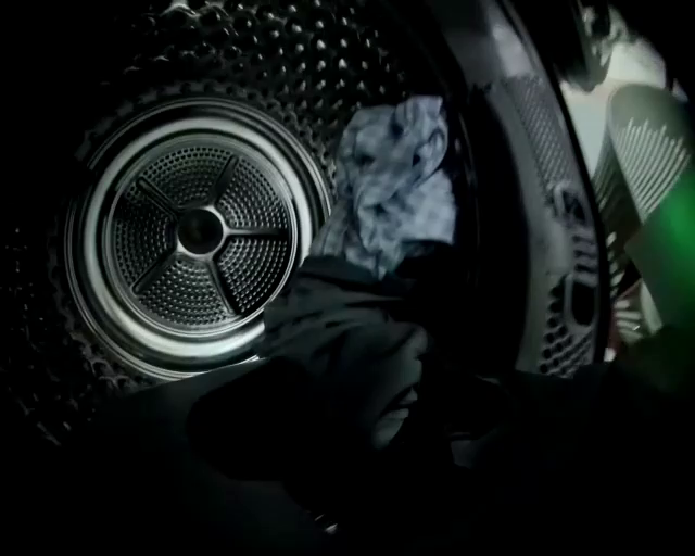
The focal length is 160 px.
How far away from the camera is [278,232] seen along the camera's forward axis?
348mm

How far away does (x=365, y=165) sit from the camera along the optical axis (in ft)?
0.600

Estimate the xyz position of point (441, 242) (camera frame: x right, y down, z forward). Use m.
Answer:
(0.097, -0.037, 0.163)

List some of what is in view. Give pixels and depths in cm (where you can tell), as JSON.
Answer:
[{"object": "dark garment", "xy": [348, 327]}, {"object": "blue-and-white checked garment", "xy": [397, 174], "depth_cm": 16.6}]

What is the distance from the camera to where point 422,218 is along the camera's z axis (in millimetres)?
164

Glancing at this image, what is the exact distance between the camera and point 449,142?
0.146m

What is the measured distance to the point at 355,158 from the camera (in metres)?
0.188

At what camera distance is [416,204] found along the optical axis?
0.167 m

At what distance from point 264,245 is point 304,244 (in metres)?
0.092

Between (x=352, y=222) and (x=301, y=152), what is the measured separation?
0.265 metres

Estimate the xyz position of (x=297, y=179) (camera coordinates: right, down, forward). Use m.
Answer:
(-0.123, -0.220, 0.332)

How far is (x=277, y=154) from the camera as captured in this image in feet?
0.973

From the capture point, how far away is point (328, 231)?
9.07 inches

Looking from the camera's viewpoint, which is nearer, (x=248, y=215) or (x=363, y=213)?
(x=363, y=213)

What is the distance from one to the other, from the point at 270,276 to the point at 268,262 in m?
0.032

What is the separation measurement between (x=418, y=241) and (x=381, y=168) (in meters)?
0.096

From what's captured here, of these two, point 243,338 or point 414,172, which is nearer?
point 414,172
